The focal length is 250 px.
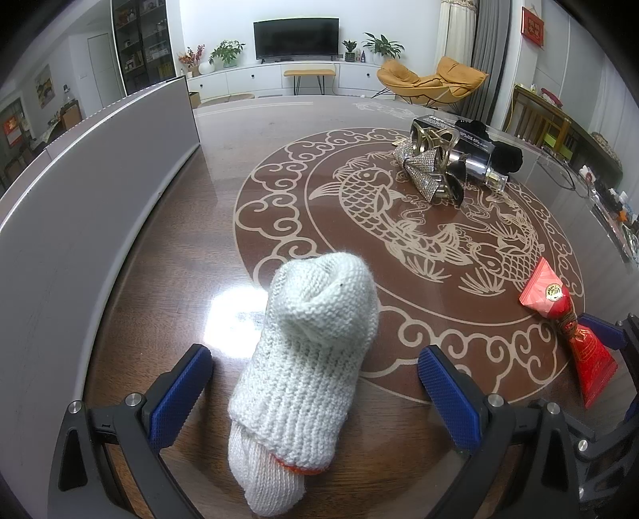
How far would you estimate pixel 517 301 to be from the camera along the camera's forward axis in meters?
0.122

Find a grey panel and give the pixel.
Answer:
[91,192]

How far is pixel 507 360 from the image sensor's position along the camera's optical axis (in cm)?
10.1

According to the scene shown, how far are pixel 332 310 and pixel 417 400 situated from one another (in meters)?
0.072

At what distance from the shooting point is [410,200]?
0.176 m

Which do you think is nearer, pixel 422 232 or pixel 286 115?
pixel 422 232

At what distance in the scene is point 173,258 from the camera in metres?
0.145

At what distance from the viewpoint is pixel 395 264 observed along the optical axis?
14.0 centimetres

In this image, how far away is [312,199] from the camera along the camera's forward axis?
0.175 meters

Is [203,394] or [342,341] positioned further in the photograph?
[203,394]

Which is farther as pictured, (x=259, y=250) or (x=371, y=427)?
(x=259, y=250)

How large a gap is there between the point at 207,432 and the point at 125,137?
0.652 ft

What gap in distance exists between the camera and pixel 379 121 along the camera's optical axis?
0.287 meters

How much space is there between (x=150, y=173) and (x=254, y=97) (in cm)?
257.9

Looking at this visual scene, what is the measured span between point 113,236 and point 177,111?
15.1cm

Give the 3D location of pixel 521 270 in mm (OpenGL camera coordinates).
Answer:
(158, 4, -137)

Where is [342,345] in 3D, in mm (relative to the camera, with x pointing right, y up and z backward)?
(8, -20, -68)

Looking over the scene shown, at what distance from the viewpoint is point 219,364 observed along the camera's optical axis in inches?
4.18
